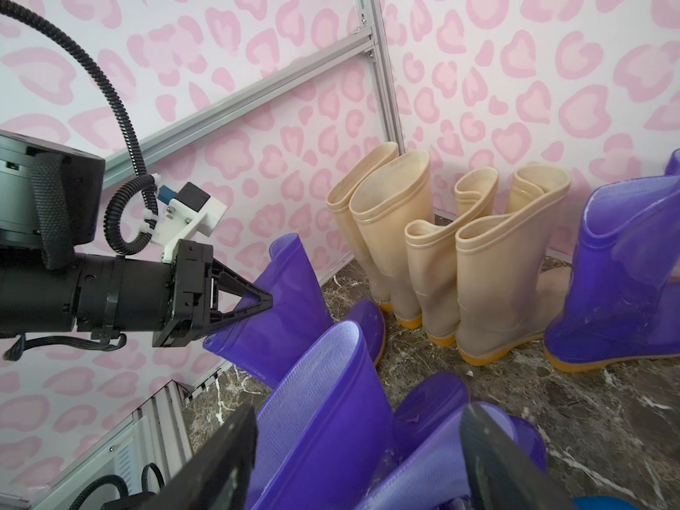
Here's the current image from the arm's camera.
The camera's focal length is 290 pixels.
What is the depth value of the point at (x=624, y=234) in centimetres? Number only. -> 23.2
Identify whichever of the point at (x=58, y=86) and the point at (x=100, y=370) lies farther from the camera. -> point at (x=100, y=370)
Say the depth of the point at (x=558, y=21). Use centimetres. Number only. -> 38.1
